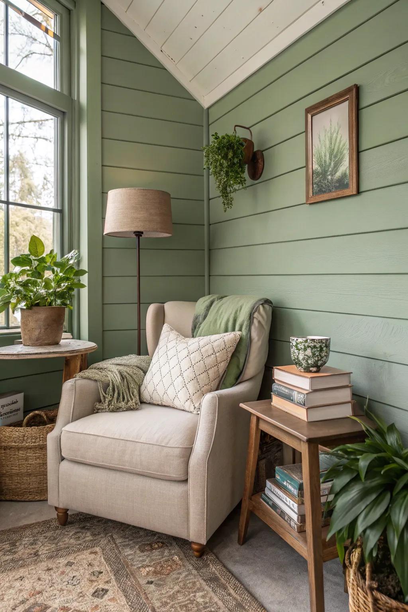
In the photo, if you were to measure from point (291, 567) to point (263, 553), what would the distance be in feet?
0.39

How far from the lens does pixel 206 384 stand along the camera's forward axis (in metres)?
1.84

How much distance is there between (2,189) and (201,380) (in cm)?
148

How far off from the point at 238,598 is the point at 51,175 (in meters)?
2.29

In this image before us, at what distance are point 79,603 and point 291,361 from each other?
1.28 meters

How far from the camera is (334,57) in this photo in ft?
5.83

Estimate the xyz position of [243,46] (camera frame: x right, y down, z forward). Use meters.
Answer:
(0.20, -1.34, 2.25)

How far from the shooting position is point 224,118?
2.61 m

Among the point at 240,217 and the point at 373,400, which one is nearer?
the point at 373,400

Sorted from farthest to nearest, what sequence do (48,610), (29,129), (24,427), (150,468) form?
(29,129), (24,427), (150,468), (48,610)

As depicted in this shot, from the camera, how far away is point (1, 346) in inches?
89.2

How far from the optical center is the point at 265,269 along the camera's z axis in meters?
2.26

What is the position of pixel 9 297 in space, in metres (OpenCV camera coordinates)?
(-0.87, -0.04, 1.95)

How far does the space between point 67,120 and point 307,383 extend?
6.90 feet

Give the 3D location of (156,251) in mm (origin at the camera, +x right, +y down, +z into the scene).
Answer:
(-291, -335, 2682)

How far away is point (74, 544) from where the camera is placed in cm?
165

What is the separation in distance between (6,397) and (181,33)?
219 cm

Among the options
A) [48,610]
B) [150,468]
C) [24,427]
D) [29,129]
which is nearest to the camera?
[48,610]

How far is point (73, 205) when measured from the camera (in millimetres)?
2604

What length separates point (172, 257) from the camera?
2727 millimetres

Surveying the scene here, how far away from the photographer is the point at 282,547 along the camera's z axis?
164cm

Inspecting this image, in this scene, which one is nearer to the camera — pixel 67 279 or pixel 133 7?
pixel 67 279
